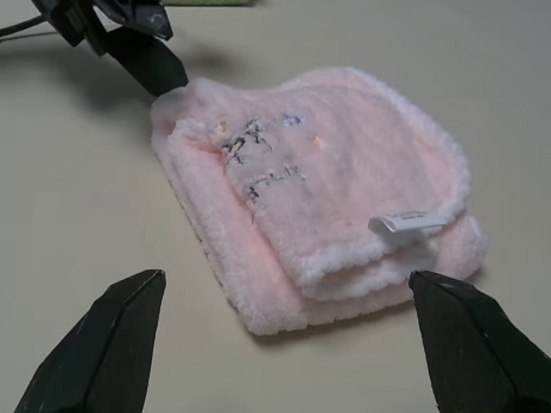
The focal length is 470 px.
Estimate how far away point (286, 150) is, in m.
0.224
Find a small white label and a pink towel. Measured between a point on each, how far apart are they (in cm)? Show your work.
Small white label: pixel (411, 220), depth ≈ 20.8 cm
Pink towel: pixel (284, 172), depth ≈ 22.1 cm
Offset in the image plane ≈ 6.0 cm
Depth offset = 22.1 - 20.8 = 1.3 cm
Distance = √(offset in the image plane² + depth offset²) = √(6.0² + 1.3²) = 6.1 cm
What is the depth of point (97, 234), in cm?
22.6
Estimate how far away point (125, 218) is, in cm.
23.6
